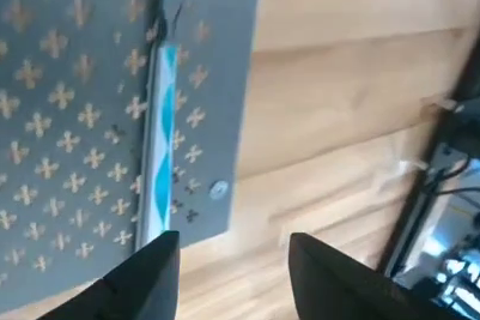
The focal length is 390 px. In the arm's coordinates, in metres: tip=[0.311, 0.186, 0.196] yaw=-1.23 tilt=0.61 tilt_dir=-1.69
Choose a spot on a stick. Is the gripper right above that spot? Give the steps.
Stick: pixel (160, 142)
Where the gripper would land: (161, 162)
Error right in the image ≈ 0.001 m
Error up in the image ≈ 0.008 m
Image right, in the arm's axes = (cos(yaw), sin(yaw)) = (cos(-1.23), sin(-1.23)) = (0.334, -0.942)
Image up, in the arm's axes = (-sin(yaw), cos(yaw)) = (0.942, 0.334)
Move = error right × image right + error up × image up = 0.001 × (0.334, -0.942) + 0.008 × (0.942, 0.334) = (0.008, 0.002) m
Goal = tip + move = (0.311, 0.186) + (0.008, 0.002) = (0.319, 0.188) m
Length of the move = √(0.008² + 0.002²) = 0.008 m
Lined up (within 0.02 m)? 0.008 < 0.02, so yes
